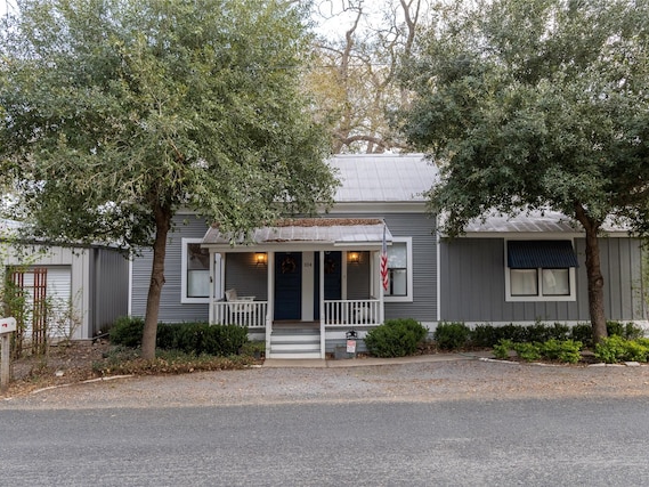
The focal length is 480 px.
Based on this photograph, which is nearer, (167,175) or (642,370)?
(167,175)

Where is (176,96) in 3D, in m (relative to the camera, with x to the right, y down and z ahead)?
(-2.09, -2.07, 6.77)

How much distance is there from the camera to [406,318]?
1144 cm

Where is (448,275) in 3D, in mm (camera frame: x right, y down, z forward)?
(3060, 788, 11862)

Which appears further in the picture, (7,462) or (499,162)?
(499,162)

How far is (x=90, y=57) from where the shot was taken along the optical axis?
7.11 metres

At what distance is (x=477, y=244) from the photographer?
11.9 metres

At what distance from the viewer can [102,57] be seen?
23.3 ft

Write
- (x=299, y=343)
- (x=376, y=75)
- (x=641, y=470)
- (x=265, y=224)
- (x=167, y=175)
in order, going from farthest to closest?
(x=376, y=75)
(x=299, y=343)
(x=265, y=224)
(x=167, y=175)
(x=641, y=470)

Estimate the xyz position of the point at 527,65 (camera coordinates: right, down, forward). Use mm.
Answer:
(3794, -3325, 9015)

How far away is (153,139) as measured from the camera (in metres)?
6.49

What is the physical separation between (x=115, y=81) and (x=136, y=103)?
1.70 feet

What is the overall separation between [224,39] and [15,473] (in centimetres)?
647

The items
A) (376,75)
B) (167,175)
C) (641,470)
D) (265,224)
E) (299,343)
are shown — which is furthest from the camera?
(376,75)

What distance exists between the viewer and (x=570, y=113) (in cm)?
773

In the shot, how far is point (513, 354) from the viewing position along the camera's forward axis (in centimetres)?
1037

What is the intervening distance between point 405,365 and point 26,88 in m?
7.97

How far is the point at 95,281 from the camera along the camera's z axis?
12.5 m

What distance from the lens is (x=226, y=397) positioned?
7.05 metres

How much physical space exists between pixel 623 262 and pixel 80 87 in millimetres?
12348

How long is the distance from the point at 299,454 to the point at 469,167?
615cm

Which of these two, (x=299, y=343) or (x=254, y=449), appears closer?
(x=254, y=449)

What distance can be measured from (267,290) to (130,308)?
3.43 m
